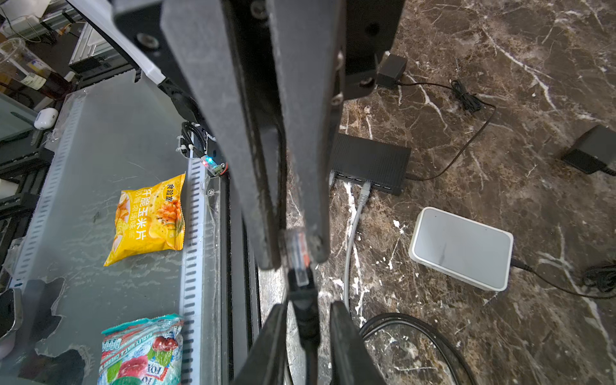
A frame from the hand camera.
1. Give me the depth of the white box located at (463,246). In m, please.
0.271 m
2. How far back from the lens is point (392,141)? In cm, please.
36.4 cm
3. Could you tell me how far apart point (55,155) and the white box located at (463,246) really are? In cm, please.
86.2 cm
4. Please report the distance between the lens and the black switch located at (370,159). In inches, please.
13.0 in
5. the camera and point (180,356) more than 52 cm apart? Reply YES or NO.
NO
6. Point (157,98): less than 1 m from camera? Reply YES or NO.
YES
